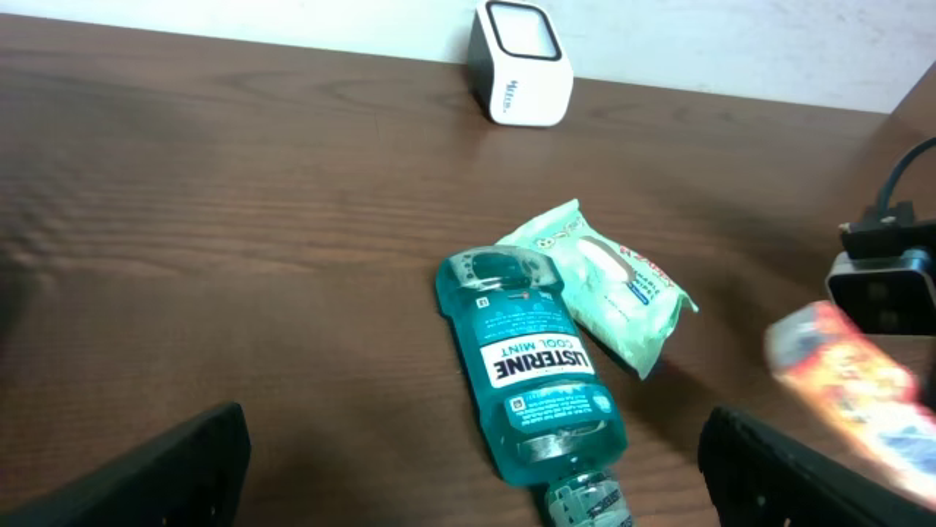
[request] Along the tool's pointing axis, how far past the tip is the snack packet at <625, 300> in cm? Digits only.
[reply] 17.7
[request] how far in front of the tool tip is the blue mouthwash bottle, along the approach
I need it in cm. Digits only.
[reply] 9.2
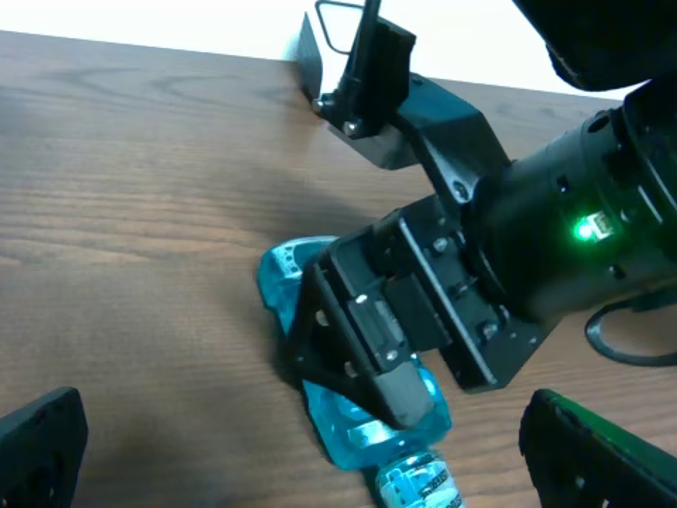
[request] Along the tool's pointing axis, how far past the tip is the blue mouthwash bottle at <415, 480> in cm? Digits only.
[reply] 6.7
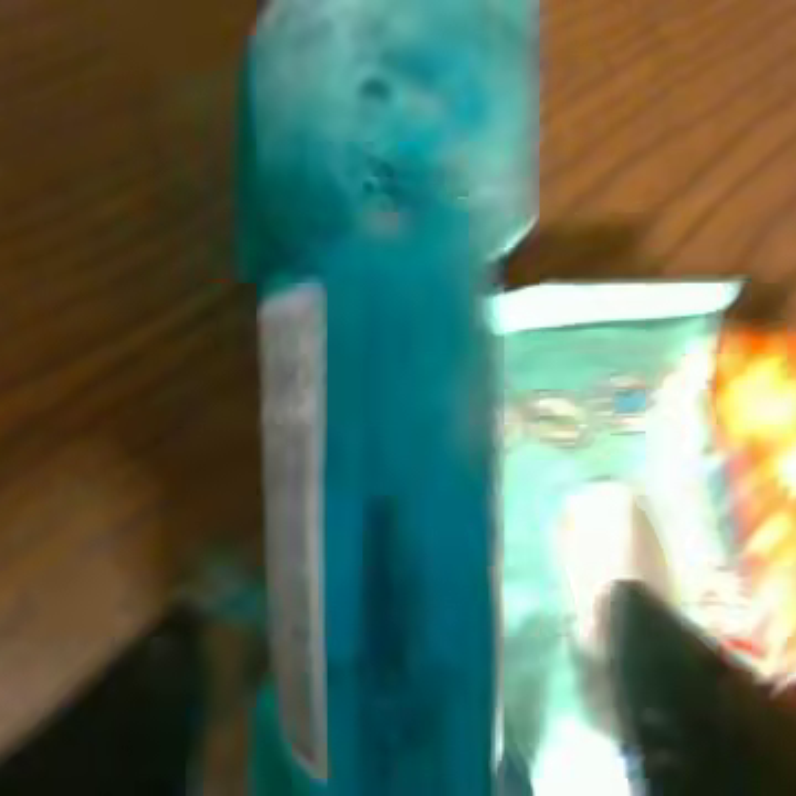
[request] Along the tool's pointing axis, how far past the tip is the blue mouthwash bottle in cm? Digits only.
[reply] 1.7
